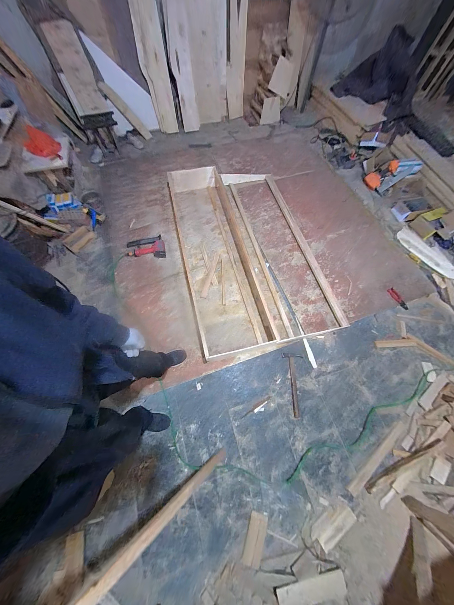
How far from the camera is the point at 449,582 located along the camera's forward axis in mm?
805

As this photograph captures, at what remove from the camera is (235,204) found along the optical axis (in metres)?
2.04

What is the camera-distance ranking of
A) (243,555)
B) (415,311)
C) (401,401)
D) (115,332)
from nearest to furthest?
1. (115,332)
2. (243,555)
3. (401,401)
4. (415,311)

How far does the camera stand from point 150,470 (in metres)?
1.09

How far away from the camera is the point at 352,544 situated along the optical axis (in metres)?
1.01

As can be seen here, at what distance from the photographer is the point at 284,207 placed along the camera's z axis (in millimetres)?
1968

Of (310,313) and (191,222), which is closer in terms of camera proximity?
(310,313)

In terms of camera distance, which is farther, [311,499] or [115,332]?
[311,499]

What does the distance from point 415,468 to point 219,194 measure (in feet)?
8.28

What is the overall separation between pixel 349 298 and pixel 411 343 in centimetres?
54.7

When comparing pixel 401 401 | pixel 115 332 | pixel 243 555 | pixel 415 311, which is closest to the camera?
pixel 115 332

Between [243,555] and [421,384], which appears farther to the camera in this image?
[421,384]

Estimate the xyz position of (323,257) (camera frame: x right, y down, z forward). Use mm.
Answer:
(883, -407, 1761)

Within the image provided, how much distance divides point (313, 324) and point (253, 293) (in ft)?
1.68

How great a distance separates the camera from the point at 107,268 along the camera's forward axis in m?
1.70

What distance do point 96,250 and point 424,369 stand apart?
285.4 centimetres

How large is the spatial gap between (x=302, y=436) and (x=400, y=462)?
595 millimetres

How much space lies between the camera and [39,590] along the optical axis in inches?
33.70

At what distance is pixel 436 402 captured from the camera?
4.276 feet

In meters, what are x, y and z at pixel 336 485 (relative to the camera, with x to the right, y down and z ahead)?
(0.629, 1.047, 1.105)

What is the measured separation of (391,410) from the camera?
130.0cm

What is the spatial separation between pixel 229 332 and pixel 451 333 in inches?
72.17

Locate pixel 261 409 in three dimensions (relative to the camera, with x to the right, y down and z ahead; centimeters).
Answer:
(21.7, 67.9, 122.9)
